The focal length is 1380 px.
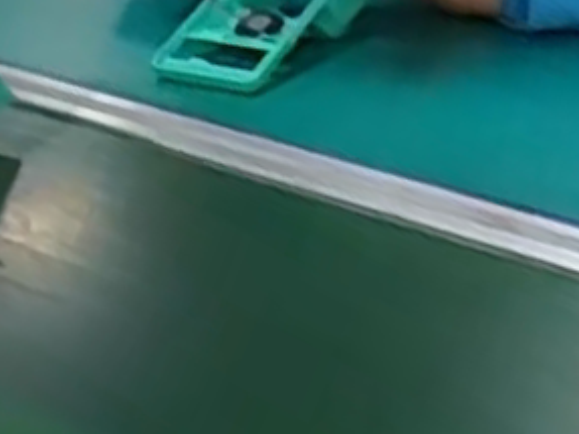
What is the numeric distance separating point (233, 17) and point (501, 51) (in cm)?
19.5

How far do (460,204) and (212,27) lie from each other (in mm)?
290

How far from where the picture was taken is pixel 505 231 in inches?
28.02

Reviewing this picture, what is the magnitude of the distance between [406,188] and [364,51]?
25.6cm

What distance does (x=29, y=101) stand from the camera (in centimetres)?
81.9

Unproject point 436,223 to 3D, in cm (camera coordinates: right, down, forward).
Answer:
(7.6, 0.3, 71.1)

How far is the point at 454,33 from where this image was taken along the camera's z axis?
1.00m

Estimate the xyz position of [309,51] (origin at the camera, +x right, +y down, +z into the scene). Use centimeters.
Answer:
(1.4, -11.2, 93.0)

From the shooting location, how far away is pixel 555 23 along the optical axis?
97.5cm

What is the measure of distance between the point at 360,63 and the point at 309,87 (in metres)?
0.05

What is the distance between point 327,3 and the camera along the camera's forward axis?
947 mm

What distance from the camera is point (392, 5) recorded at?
3.317ft

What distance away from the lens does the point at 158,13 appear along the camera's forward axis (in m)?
1.13

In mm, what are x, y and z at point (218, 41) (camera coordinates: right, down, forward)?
(-47, -118, 929)

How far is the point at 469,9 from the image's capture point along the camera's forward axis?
3.256 ft

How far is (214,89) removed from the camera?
882 millimetres
